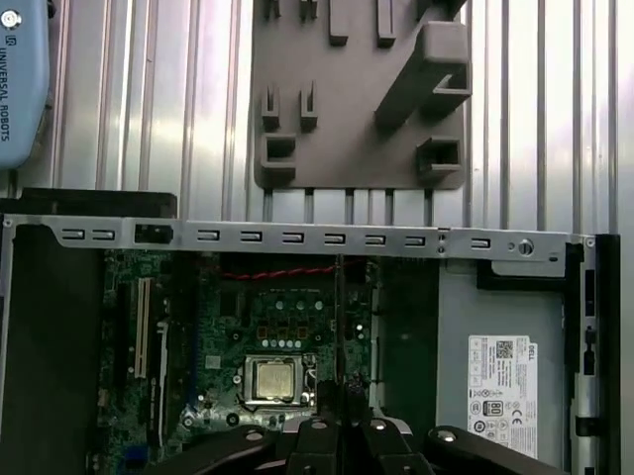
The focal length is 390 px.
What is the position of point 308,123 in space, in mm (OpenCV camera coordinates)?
(-7, -112, 368)

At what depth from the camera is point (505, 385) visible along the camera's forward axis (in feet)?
0.750

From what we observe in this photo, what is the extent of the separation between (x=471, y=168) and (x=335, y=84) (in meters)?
0.160

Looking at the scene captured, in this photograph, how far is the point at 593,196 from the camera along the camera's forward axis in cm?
40.2

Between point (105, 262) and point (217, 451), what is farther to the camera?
point (105, 262)

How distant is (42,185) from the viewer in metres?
0.361

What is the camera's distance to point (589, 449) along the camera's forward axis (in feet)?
0.724

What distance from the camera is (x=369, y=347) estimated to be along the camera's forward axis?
0.366 meters

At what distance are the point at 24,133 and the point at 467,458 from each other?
1.281 feet

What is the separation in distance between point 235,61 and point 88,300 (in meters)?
0.257

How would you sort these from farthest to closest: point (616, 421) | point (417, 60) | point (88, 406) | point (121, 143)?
point (121, 143) → point (88, 406) → point (417, 60) → point (616, 421)

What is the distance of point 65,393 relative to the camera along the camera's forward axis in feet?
0.972

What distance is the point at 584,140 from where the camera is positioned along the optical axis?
0.404 meters

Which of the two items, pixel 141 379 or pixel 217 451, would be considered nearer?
pixel 217 451

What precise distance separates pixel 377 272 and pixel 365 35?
23.5cm

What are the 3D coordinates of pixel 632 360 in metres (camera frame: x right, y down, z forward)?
(0.180, 0.067, 0.220)

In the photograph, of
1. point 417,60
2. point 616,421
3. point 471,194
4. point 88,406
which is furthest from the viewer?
point 471,194

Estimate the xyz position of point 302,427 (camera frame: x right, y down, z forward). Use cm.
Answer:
(-0.4, 5.2, 10.9)

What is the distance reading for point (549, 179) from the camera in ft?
1.310

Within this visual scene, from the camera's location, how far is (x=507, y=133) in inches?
15.70

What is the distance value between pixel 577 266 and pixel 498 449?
0.542 feet

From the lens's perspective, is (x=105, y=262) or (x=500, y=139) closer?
(x=105, y=262)

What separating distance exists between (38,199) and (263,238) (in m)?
0.134
